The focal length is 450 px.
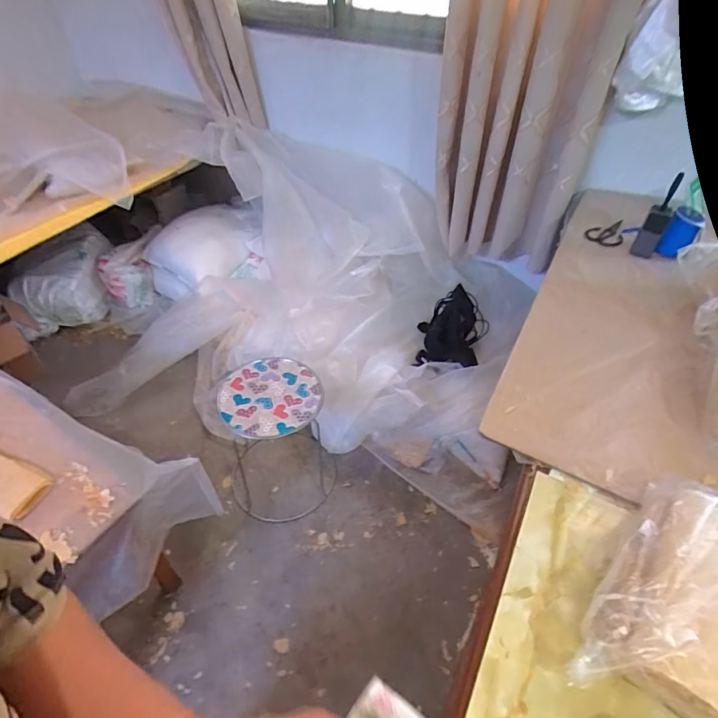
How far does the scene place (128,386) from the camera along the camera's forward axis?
65.85 inches

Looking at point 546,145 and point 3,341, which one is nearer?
point 546,145

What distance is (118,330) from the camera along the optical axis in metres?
1.933

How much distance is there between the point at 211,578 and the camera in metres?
1.258

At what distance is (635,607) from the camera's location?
54.5cm

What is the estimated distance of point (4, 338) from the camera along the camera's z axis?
5.069 ft

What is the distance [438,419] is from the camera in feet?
4.827

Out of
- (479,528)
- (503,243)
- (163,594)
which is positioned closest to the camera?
(163,594)

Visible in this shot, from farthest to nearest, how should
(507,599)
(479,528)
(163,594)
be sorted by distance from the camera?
1. (479,528)
2. (163,594)
3. (507,599)

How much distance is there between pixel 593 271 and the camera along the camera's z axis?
3.703ft

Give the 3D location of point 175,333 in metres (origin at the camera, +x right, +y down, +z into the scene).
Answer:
(-0.716, -0.099, 1.748)

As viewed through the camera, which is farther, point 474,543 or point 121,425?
point 121,425

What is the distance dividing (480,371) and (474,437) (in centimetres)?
22.0

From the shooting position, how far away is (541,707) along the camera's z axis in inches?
21.20

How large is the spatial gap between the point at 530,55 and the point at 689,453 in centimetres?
113.1

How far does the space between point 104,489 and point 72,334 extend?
1.224 m

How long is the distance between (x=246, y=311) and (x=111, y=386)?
1.852 ft

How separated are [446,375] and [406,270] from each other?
41.4cm

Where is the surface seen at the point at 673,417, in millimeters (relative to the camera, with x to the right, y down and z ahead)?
(573, 107, 816)

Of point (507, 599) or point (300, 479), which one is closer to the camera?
point (507, 599)

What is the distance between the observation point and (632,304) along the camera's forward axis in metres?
1.041

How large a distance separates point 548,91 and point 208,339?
4.579ft

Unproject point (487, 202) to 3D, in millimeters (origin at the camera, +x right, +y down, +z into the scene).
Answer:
(450, -548, 1562)
